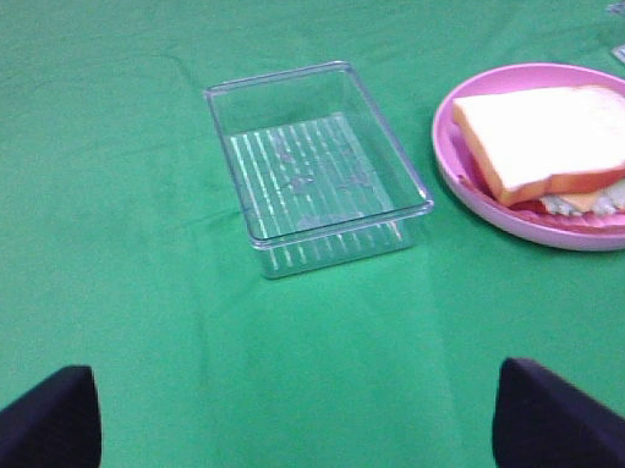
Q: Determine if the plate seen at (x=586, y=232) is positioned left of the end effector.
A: No.
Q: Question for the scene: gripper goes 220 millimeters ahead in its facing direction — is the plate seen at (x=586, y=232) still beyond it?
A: Yes.
